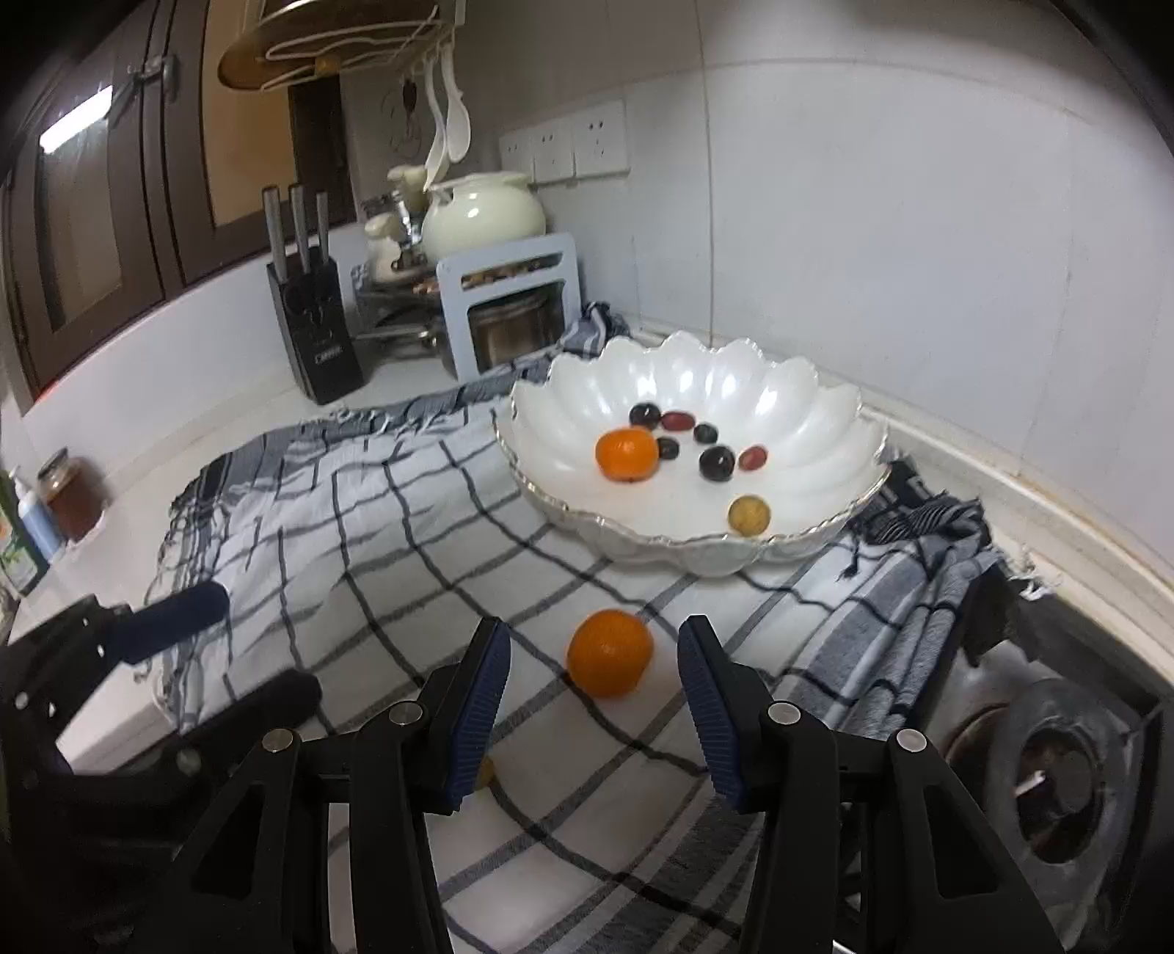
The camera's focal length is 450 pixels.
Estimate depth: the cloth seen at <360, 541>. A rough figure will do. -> Approximately 32 cm.
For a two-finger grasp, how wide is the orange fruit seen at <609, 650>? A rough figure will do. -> Approximately 4 cm.
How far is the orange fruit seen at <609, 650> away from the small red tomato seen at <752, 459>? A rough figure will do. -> Approximately 21 cm.
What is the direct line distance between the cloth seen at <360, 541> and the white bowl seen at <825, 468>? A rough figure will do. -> Approximately 37 cm.
